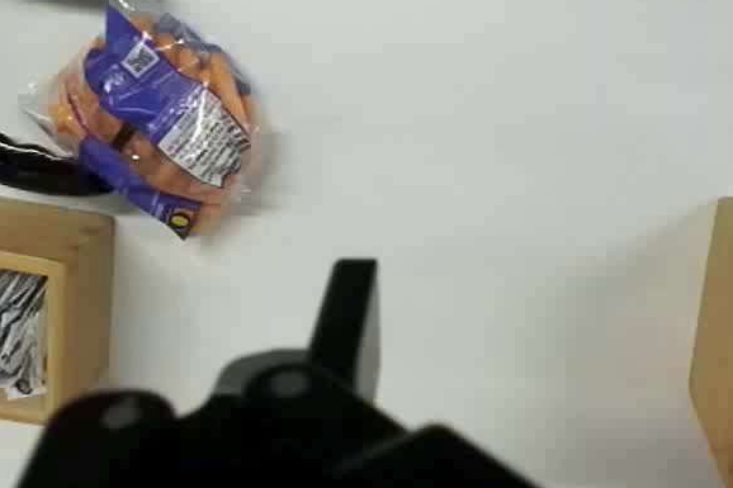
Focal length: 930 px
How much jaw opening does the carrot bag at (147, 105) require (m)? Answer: 0.095 meters
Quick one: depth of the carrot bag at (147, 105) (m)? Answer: 0.436 meters
